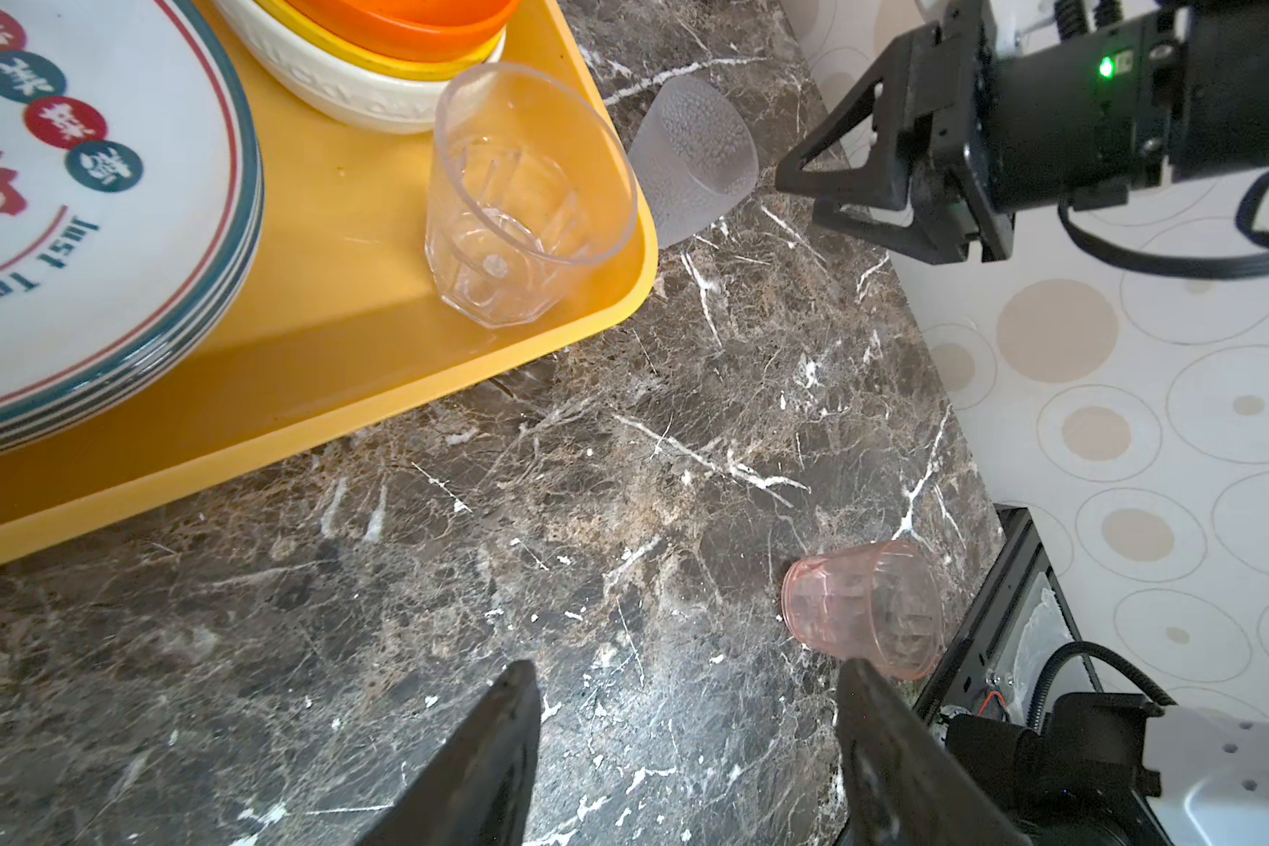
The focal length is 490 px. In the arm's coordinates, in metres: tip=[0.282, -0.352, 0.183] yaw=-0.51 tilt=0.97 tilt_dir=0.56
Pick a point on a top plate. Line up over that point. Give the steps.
Top plate: at (127, 135)
Spot straight below the gripper: (472, 638)
Gap right in the image ≈ -0.145 m
Gap up in the image ≈ 0.161 m
Image right, in the arm's axes = (cos(yaw), sin(yaw)) = (cos(-0.51), sin(-0.51)) = (0.873, -0.488)
Image up, in the arm's axes = (-sin(yaw), cos(yaw)) = (0.488, 0.873)
Move = gap right · image right + gap up · image up = -0.145 · (0.873, -0.488) + 0.161 · (0.488, 0.873) = (-0.048, 0.211) m
New position = tip + move = (0.282, -0.352) + (-0.048, 0.211) = (0.234, -0.141) m
Length of the move = √((-0.048)² + 0.211²) = 0.216 m
Lined up before moving (within 0.02 m)? 0.216 ≥ 0.02, so no
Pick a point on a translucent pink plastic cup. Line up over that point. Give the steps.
Translucent pink plastic cup: at (861, 597)
Spot straight below the gripper: (472, 638)
Gap right in the image ≈ 0.193 m
Gap up in the image ≈ 0.015 m
Image right, in the arm's axes = (cos(yaw), sin(yaw)) = (cos(-0.51), sin(-0.51)) = (0.873, -0.488)
Image up, in the arm's axes = (-sin(yaw), cos(yaw)) = (0.488, 0.873)
Move = gap right · image right + gap up · image up = 0.193 · (0.873, -0.488) + 0.015 · (0.488, 0.873) = (0.176, -0.081) m
New position = tip + move = (0.282, -0.352) + (0.176, -0.081) = (0.458, -0.433) m
Length of the move = √(0.176² + (-0.081)²) = 0.194 m
Lined up before moving (within 0.02 m)? 0.194 ≥ 0.02, so no
